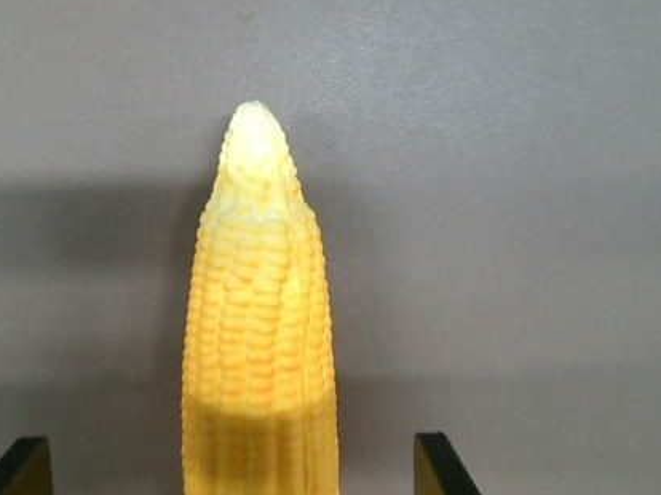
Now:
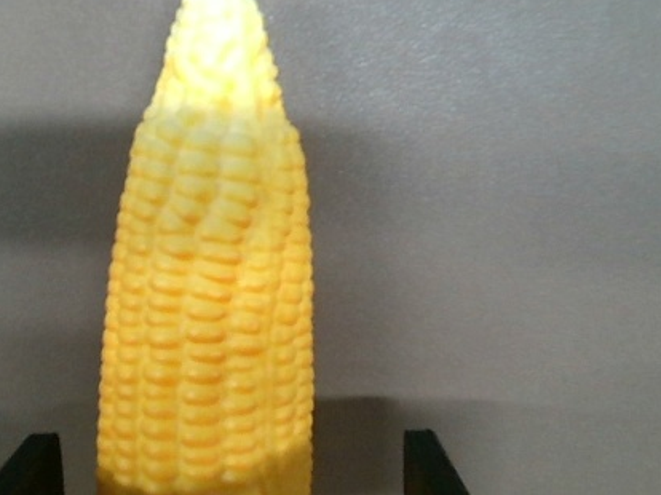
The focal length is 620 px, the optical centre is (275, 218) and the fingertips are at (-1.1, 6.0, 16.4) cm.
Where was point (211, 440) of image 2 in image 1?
[267, 433]
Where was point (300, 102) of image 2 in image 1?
[313, 173]
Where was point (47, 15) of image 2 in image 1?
[122, 128]
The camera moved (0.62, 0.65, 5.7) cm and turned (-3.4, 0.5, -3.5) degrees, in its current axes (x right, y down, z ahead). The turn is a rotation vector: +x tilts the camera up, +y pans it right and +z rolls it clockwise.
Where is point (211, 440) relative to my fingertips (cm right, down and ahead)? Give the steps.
Match in image 1: (267, 433)
Lens distortion: small
Without the rotation = (267, 433) rotated by (3.4, -0.5, 3.5) degrees = (250, 392)
Shift in y = 392 - 440 = -48 px
Pixels from centre = 392 - 218 = 174 px
Depth = (focal length * move down - pixels from centre * move ahead) / shift = (620 * 0.65 - 174 * 5.7) / (-48) = (403 - 991.8) / (-48) = -588.8 / (-48) = 12.3 cm
Right of the camera = (x - centre x) * depth / focal length = (211 - 275) * 12.3 / 620 = -1.3 cm
Down from the camera = (y - centre y) * depth / focal length = (440 - 218) * 12.3 / 620 = 4.4 cm
Offset = (right, down, depth) - fingertips = (-1.3, 4.4, 12.3) - (-1.1, 6.0, 16.4) = (-0.2, -1.6, -4.1) cm
Is that point where the fingertips would close? no
